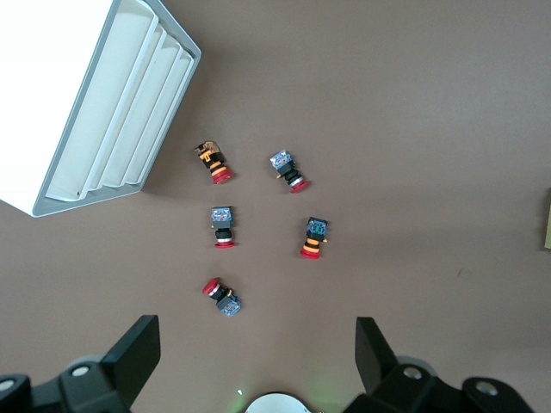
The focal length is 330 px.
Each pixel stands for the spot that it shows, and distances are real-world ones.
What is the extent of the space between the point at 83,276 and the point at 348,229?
546 mm

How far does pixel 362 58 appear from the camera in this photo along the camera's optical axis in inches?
23.60

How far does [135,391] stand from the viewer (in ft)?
0.419

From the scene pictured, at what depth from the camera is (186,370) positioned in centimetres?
70.9

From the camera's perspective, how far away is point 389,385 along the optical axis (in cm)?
10.0

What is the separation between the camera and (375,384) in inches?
4.70

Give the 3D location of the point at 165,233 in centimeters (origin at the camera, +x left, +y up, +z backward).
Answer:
(22.3, -4.6, -66.1)

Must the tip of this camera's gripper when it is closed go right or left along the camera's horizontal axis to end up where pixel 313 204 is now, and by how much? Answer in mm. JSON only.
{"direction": "right", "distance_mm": 79}

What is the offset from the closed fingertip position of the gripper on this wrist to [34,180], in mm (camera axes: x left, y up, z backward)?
(252, 95, -193)

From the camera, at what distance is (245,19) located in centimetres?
59.2

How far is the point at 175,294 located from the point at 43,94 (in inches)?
17.68

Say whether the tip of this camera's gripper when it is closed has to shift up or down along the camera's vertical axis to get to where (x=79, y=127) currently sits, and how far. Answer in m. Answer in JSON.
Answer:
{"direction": "up", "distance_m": 0.156}

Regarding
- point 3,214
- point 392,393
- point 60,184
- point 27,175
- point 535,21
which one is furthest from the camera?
point 3,214

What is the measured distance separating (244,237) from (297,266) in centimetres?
12.1

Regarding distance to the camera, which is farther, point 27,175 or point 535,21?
point 535,21

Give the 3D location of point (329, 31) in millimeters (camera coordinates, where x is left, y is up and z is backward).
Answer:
(-91, 320, -593)

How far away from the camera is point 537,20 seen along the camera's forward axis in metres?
0.583

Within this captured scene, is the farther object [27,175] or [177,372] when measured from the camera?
[177,372]

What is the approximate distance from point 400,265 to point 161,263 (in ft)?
1.571

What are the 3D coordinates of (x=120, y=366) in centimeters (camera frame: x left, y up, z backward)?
(5.5, -5.5, -11.5)

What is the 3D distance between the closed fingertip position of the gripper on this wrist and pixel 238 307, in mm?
522

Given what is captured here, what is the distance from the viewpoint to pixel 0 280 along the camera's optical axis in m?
0.684

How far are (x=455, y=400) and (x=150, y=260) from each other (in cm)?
65.2

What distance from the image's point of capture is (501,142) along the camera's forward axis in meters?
0.618

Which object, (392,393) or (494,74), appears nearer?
(392,393)

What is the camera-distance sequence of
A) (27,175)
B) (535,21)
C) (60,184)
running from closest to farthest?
(27,175) < (60,184) < (535,21)

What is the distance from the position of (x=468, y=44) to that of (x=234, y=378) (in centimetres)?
79.5
